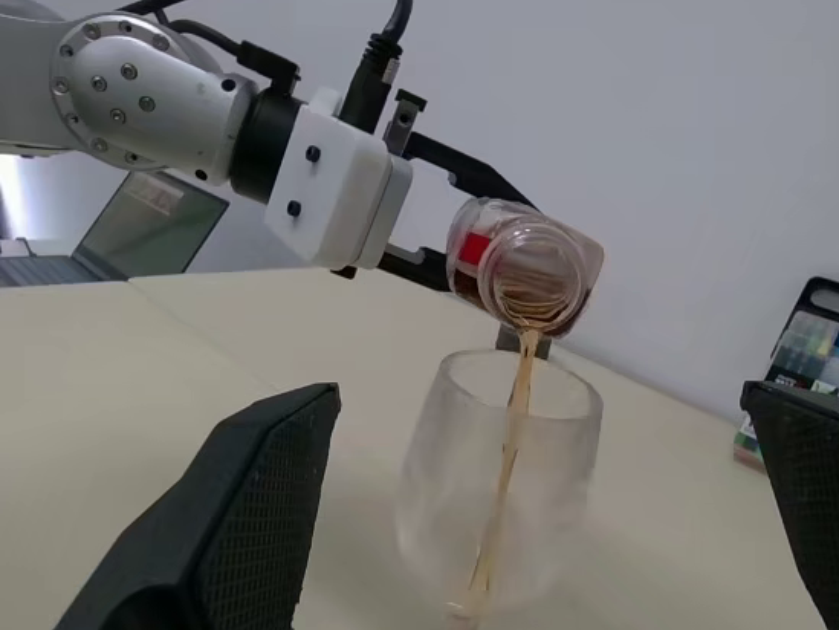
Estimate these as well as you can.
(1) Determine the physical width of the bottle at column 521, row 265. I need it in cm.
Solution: 3.9 cm
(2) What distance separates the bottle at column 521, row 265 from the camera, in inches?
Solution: 8.2 in
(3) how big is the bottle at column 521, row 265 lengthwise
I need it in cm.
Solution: 5.9 cm
